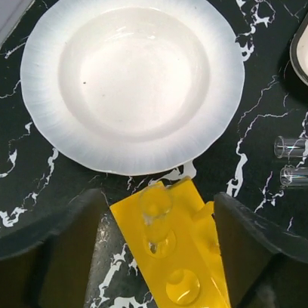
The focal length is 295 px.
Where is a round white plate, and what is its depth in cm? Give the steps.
Location: (44, 90)
Endpoints: (20, 76), (244, 76)
Span in the image = 244 - 20 = 224 px
Physical span ≈ 20.6 cm
Distance from the camera = focal length * physical span / span in the image = 295 * 20.6 / 224 = 27.1 cm
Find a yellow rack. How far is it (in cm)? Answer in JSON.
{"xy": [183, 267], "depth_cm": 18.5}
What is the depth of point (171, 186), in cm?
28.0
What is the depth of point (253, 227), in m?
0.098
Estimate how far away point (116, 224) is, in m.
0.276
